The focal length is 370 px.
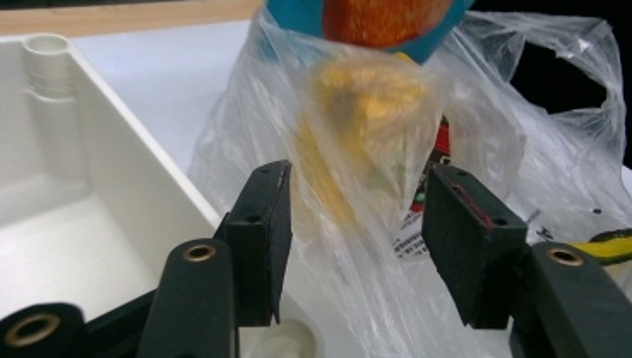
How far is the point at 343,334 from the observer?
0.189 metres

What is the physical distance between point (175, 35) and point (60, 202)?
8.68 inches

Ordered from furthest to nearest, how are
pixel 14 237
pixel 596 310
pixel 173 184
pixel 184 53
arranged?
1. pixel 184 53
2. pixel 14 237
3. pixel 173 184
4. pixel 596 310

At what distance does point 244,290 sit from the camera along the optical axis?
76 millimetres

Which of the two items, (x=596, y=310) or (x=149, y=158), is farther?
(x=149, y=158)

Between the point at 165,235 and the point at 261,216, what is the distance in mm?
97

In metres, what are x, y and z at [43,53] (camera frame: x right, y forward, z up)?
(-0.121, 0.165, 0.055)

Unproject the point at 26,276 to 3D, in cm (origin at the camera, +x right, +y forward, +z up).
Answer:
(-13.3, 17.3, -4.5)

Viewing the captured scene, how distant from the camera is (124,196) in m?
0.177

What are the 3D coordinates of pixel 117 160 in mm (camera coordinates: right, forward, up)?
(-90, 169, 9)

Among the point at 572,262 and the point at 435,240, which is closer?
the point at 572,262

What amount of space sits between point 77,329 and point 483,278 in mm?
69

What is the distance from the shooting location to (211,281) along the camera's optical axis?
0.062 meters

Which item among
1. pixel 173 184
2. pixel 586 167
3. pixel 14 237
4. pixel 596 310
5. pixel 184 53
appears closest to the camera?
pixel 596 310

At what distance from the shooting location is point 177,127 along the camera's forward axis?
0.270 m

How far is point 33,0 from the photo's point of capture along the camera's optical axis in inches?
59.83

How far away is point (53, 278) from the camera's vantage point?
17.5cm

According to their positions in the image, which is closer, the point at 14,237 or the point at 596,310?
the point at 596,310

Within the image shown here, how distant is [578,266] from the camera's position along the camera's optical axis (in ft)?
0.196

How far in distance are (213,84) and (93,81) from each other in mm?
164

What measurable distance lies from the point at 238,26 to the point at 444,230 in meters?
0.390

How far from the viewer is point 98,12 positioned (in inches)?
15.29

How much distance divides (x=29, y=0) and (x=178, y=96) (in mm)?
1742
